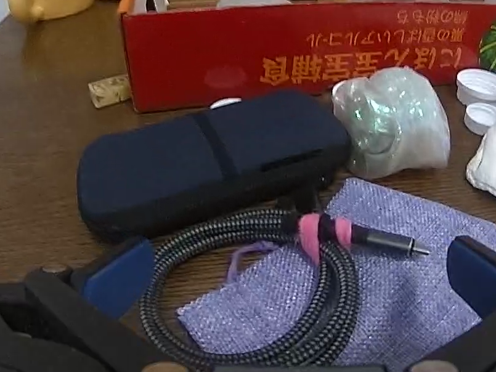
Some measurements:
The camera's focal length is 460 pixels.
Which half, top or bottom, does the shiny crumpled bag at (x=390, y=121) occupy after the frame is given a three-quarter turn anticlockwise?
bottom
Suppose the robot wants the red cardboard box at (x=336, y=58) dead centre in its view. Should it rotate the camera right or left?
right
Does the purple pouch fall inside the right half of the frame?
yes
